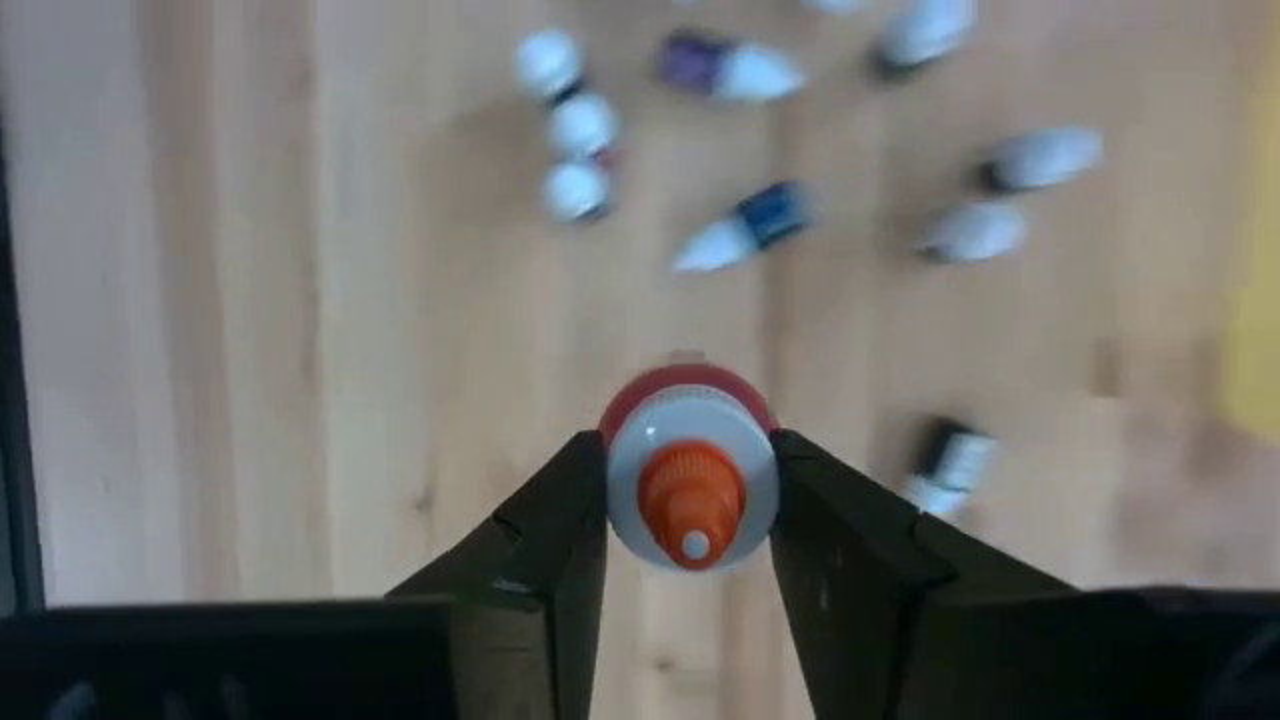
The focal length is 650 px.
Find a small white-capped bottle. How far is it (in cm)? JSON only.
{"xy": [981, 231], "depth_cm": 20.0}
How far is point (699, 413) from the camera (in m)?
0.10
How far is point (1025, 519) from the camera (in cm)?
24.5
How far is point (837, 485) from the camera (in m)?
0.09
